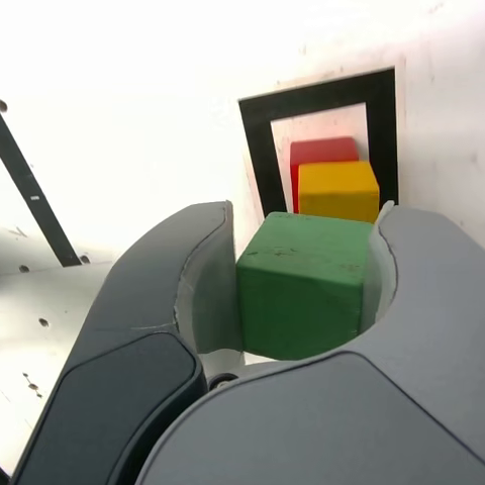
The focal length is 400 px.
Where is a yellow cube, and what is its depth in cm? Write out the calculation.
Location: (336, 189)
Edges: (298, 191), (378, 191)
Size in the image = 378 − 298 = 80 px
Actual size ≈ 4.0 cm
Depth = focal length × actual size ÷ size in the image = 400 × 4.0 ÷ 80 = 20.0 cm
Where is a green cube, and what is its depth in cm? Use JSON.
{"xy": [300, 268], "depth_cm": 12.1}
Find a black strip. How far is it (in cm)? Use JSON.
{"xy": [0, 135], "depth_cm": 29.1}
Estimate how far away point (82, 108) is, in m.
0.272
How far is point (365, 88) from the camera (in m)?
0.243
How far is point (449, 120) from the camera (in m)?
0.247
